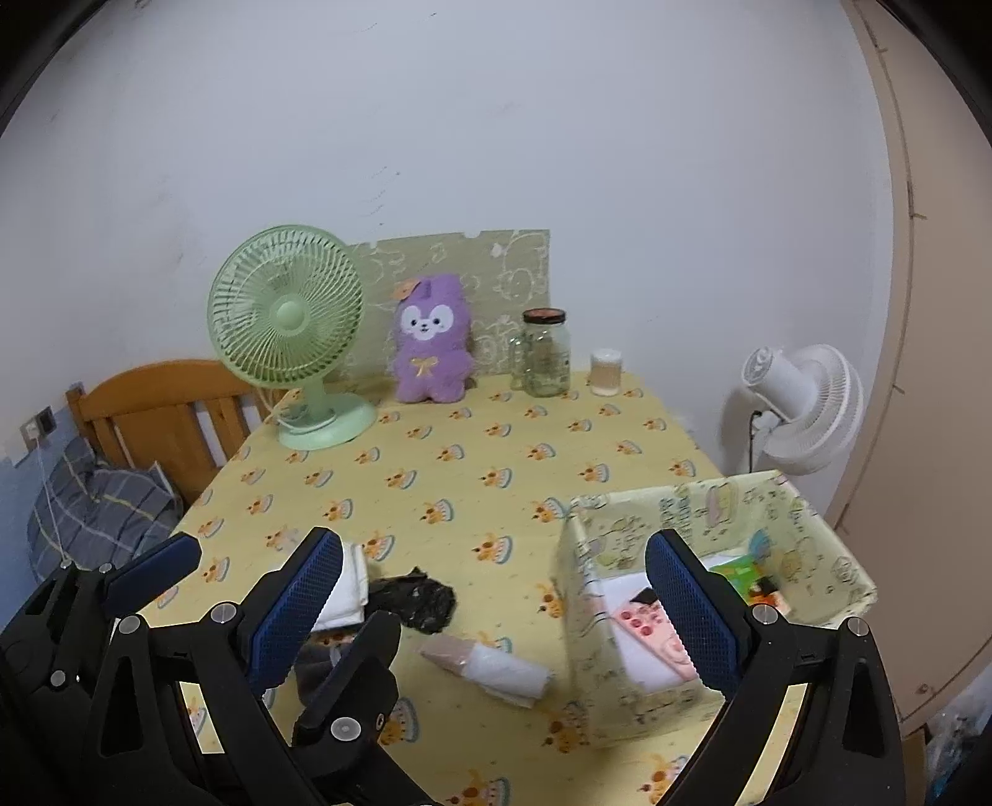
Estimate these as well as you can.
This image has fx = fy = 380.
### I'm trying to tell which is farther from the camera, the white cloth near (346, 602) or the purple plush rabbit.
purple plush rabbit

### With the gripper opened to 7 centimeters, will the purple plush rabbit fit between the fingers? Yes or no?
No

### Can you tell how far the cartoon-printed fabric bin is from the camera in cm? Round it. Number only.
27

